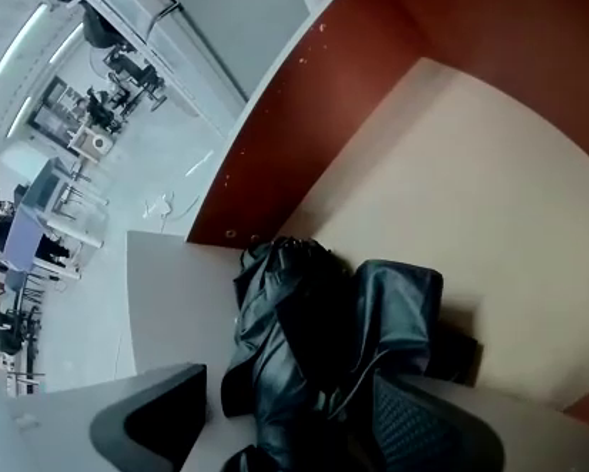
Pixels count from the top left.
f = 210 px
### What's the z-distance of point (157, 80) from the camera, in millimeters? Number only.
3169

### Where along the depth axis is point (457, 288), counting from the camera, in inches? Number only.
4.6

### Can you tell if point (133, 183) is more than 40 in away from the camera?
yes

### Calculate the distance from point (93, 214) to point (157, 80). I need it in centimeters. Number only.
281.5

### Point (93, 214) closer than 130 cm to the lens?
no

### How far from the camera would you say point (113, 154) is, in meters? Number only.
2.923

